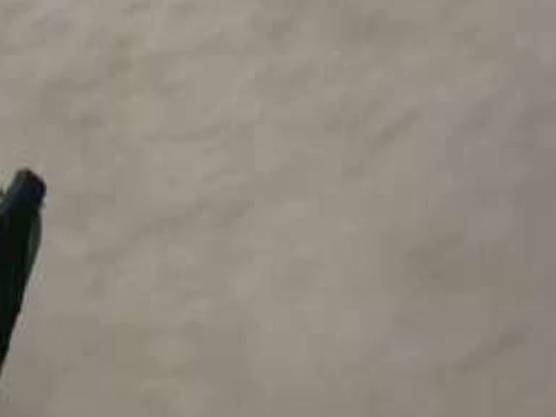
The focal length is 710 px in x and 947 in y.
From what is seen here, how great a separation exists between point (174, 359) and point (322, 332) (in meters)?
0.070

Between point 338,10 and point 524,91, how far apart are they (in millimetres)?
110

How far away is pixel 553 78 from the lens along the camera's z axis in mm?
369

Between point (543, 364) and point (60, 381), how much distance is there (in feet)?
0.726

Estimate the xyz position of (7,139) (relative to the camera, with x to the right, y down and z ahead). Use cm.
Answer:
(-15.2, -2.9, 39.8)

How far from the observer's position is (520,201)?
34.1cm

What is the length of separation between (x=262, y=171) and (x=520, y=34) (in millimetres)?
153

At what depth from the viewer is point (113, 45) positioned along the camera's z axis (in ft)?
1.366

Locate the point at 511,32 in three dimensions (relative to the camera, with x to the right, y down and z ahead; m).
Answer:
(0.128, -0.073, 0.385)

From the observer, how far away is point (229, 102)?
38.9cm

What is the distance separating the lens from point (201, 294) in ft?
1.122

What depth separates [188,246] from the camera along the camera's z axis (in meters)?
0.354

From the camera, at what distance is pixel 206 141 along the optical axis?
37.9cm

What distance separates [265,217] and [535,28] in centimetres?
16.9

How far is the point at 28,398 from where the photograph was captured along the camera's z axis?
330mm

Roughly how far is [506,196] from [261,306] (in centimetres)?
12.7

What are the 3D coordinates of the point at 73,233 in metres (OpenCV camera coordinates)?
(-0.106, 0.010, 0.366)

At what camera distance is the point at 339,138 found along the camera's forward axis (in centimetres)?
37.0
